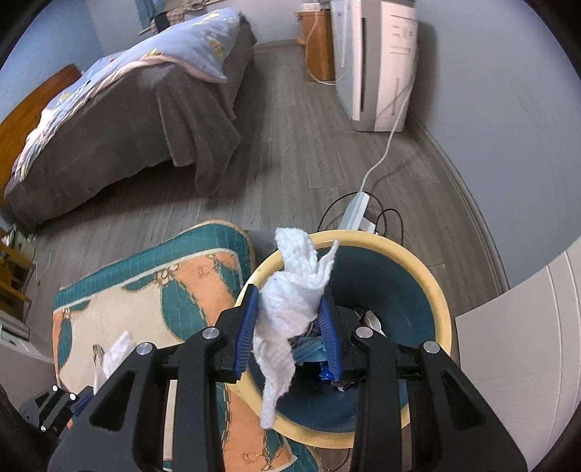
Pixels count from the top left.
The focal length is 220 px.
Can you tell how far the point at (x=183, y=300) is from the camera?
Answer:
~28.9 cm
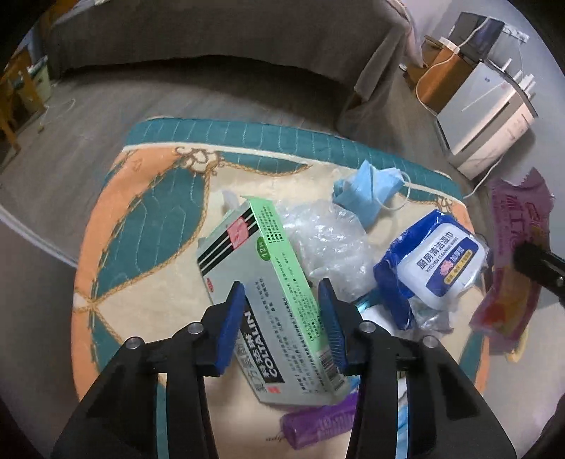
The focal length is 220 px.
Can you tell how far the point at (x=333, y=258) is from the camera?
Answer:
~15.2 cm
